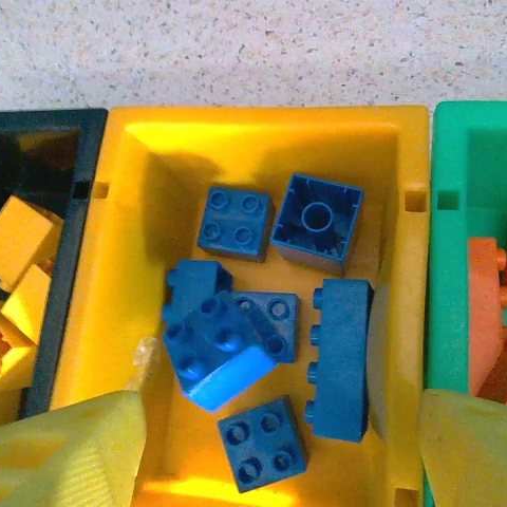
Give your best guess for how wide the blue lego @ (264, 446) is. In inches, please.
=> about 1.3 in
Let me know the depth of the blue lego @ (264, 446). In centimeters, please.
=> about 17.6 cm
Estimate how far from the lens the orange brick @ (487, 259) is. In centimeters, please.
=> about 16.5 cm
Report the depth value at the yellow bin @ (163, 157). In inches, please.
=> about 7.0 in
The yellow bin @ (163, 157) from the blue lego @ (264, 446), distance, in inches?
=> about 5.2 in
